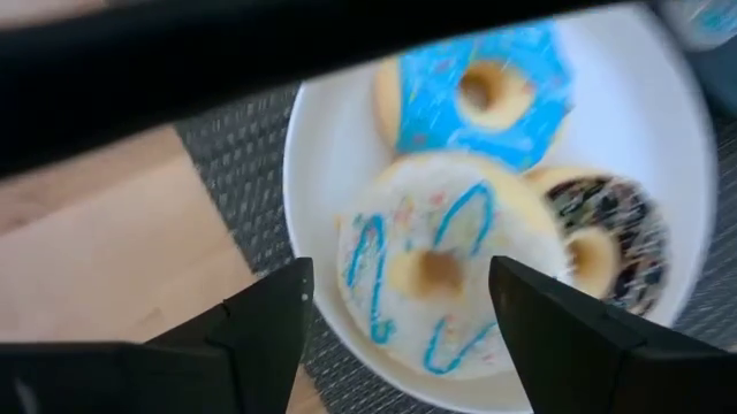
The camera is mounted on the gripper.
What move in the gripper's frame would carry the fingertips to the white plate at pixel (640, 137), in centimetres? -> 12.1 right, 2.8 up, 8.5 forward
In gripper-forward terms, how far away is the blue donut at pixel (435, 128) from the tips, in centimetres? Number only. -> 4.3
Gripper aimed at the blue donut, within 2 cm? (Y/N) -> N.
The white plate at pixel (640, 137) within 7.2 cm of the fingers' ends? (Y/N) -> N.
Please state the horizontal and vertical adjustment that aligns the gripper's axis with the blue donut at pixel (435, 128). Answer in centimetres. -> 1.4 right, 3.7 up
